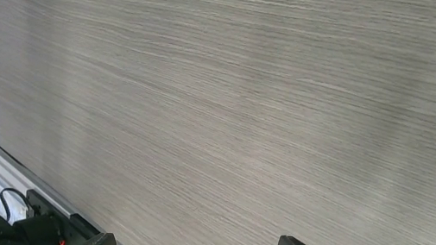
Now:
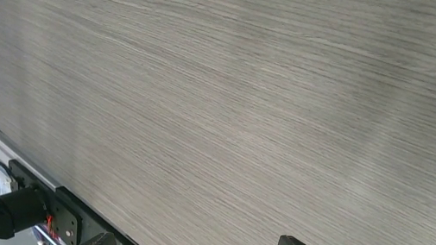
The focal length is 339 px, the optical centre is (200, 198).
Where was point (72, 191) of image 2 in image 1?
[85, 217]
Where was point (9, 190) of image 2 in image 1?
[24, 217]
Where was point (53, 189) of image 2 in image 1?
[68, 216]
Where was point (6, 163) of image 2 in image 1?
[24, 193]
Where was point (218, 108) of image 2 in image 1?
[224, 137]
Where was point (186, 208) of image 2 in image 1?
[194, 227]
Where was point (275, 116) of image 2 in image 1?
[272, 142]
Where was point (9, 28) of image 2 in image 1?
[40, 73]
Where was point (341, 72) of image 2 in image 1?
[325, 105]
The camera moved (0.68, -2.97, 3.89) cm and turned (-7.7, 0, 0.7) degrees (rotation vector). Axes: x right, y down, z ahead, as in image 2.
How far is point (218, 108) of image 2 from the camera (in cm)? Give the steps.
Match in image 1: (224, 137)
Lens distortion: small
With the camera's turn undone = (224, 137) rotated by (7.7, 0, -0.7) degrees = (224, 88)
Shift in y = 88 - 108 = -20 px
Pixels from centre = 88 - 198 = -110 px
Depth = (focal length * move down - pixels from centre * move ahead) / shift = (339 * (-2.97) - (-110) * 3.89) / (-20) = (-1006.83 - (-427.9)) / (-20) = -578.93 / (-20) = 28.9 cm
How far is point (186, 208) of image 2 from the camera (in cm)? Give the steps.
Match in image 1: (194, 227)
Lens distortion: small
With the camera's turn undone = (194, 227) rotated by (7.7, 0, -0.7) degrees = (194, 181)
Shift in y = 181 - 208 = -27 px
Pixels from centre = 181 - 198 = -17 px
Depth = (focal length * move down - pixels from centre * move ahead) / shift = (339 * (-2.97) - (-17) * 3.89) / (-27) = (-1006.83 - (-66.13)) / (-27) = -940.7 / (-27) = 34.8 cm
